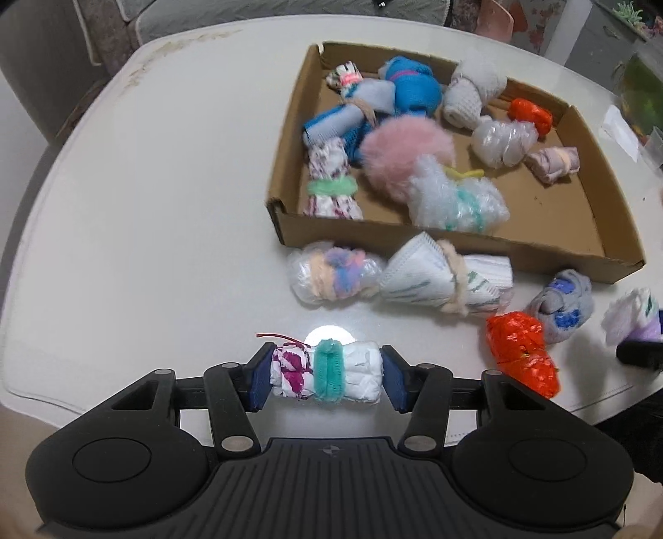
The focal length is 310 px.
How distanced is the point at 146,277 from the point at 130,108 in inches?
10.30

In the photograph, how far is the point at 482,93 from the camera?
0.776 ft

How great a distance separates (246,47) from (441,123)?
0.963 feet

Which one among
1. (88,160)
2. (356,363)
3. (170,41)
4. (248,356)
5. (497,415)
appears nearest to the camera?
(497,415)

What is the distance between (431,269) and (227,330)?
0.416 ft

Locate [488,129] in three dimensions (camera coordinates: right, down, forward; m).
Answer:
(0.140, -0.128, 0.226)

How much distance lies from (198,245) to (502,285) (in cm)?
20.3

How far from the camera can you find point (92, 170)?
247mm

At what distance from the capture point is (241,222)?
0.214 m

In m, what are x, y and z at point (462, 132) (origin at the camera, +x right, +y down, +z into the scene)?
(0.127, -0.135, 0.254)

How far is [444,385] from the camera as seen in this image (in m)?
0.084

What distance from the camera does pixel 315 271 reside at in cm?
17.4

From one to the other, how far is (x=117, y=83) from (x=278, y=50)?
0.868ft

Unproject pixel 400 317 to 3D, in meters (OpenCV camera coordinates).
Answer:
(0.044, 0.027, 0.187)

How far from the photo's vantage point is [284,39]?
0.341 m

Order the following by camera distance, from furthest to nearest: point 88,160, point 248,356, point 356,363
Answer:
point 88,160, point 248,356, point 356,363

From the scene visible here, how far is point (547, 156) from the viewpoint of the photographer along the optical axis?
0.724 ft

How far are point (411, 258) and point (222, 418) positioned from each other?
0.415 feet

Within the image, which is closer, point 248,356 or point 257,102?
point 248,356

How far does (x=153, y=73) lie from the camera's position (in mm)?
322

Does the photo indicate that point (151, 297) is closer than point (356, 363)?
No

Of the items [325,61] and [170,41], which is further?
[170,41]

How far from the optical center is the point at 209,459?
0.178 ft
